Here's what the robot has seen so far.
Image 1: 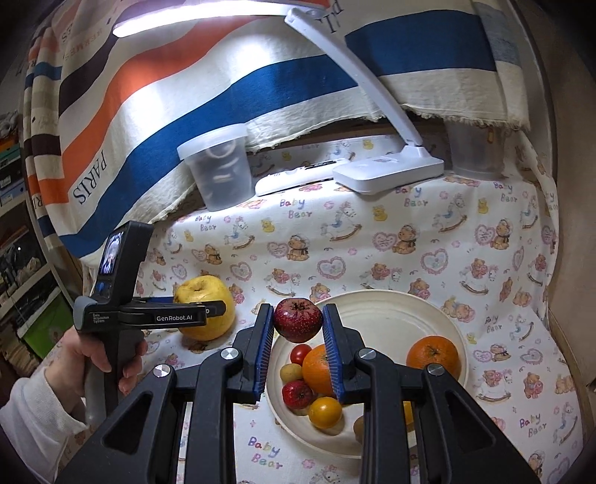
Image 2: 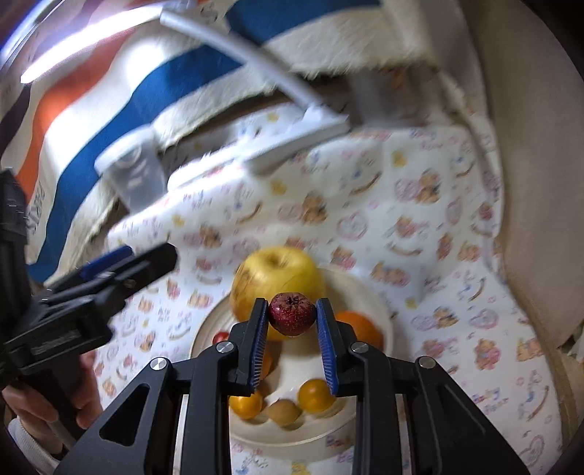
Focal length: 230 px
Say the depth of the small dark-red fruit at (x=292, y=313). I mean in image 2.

around 111 mm

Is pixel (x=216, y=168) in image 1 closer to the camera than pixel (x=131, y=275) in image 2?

no

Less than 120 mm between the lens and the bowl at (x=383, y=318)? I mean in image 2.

no

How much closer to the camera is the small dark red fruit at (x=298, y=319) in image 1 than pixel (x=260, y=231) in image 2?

152 mm

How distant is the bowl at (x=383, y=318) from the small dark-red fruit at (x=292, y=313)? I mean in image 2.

around 103 mm

